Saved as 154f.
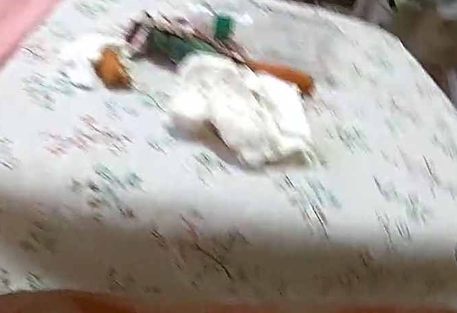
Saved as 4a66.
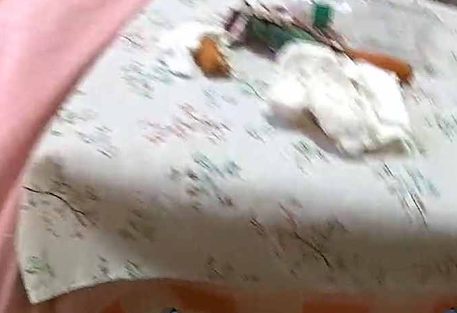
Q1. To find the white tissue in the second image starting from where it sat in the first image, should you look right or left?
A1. right

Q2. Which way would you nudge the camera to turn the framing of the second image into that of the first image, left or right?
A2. right

